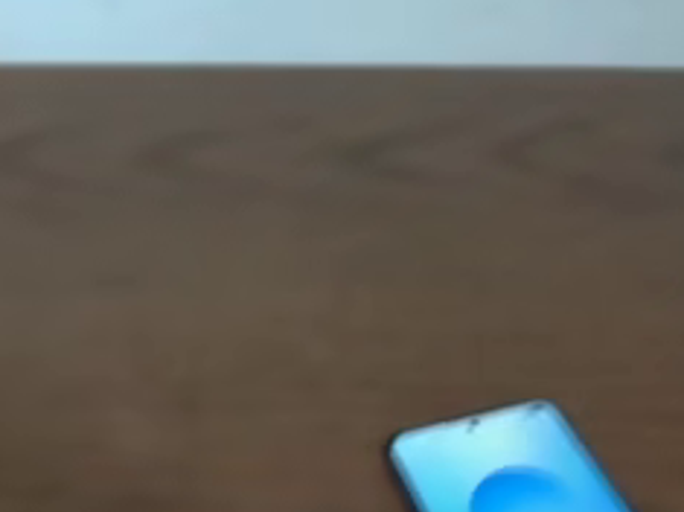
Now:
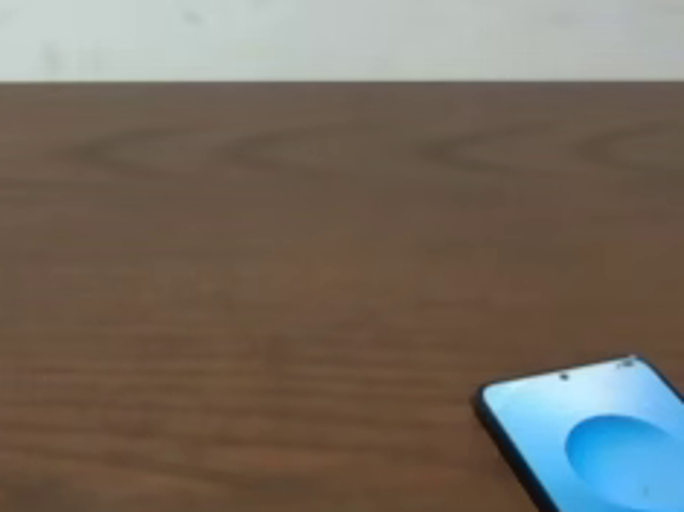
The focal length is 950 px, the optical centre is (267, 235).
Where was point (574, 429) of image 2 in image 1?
[481, 482]
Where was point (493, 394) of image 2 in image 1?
[404, 445]
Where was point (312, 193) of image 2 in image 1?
[230, 205]
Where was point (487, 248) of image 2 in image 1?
[403, 270]
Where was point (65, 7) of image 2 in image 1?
out of view
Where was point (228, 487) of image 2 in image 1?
out of view
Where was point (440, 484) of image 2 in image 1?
out of view
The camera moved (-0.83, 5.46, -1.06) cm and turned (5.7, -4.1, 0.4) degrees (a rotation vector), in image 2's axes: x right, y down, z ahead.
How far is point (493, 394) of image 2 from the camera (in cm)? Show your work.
Same point in image 1: (404, 445)
Lens distortion: small
Corrected for the turn = (404, 445) rotated by (-5.7, 4.1, -0.4) degrees = (481, 549)
Parallax in y = 549 − 394 = 155 px
Pixels from centre = 549 − 235 = 314 px
Depth = (focal length × move down − pixels from centre × move ahead) / parallax = (950 × 5.46 − 314 × (-1.06)) / 155 = (5187 − (-332.84)) / 155 = 5519.84 / 155 = 35.6 cm
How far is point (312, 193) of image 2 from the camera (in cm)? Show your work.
Same point in image 1: (230, 205)
Lens distortion: small
Corrected for the turn = (230, 205) rotated by (-5.7, 4.1, -0.4) degrees = (298, 300)
Parallax in y = 300 − 193 = 107 px
Pixels from centre = 300 − 235 = 65 px
Depth = (focal length × move down − pixels from centre × move ahead) / parallax = (950 × 5.46 − 65 × (-1.06)) / 107 = (5187 − (-68.9)) / 107 = 5255.9 / 107 = 49.1 cm
